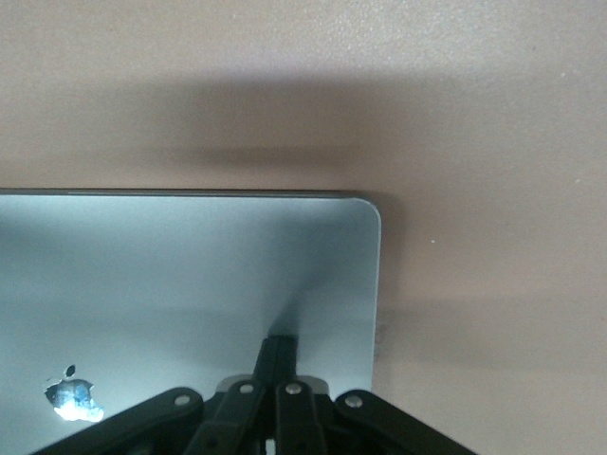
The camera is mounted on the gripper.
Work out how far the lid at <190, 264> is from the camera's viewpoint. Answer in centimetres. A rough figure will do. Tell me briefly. Approximately 15 centimeters.
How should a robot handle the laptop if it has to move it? Gently, keeping it level and not pressing on it.
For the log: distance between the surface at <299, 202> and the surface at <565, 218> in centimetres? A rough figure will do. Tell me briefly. Around 10 centimeters.
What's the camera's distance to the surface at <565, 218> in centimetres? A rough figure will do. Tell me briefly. Around 14 centimeters.
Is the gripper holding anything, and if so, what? It doesn't appear to be holding anything.
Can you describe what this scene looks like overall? A closed silver-grey laptop with a shiny Apple logo lies on a plain, light brownish surface. The black gripper reaches in from the bottom of the view, over part of the laptop. Soft shadows fall across the surface, and nothing else is clearly in view.
